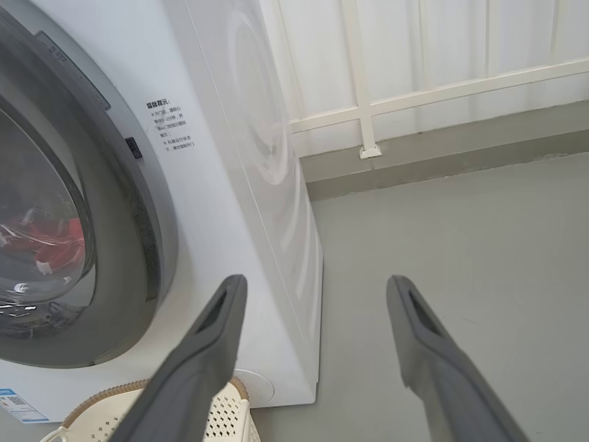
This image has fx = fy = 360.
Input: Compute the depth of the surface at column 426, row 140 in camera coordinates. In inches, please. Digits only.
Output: 45.3
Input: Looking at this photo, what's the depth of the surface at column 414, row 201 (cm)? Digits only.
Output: 99.8
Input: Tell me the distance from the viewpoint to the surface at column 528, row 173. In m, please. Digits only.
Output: 0.956
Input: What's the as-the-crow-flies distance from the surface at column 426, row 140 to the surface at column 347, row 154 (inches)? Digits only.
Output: 10.2
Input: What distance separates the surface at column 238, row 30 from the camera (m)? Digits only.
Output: 0.465
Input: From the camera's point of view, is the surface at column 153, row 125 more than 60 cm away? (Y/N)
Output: N
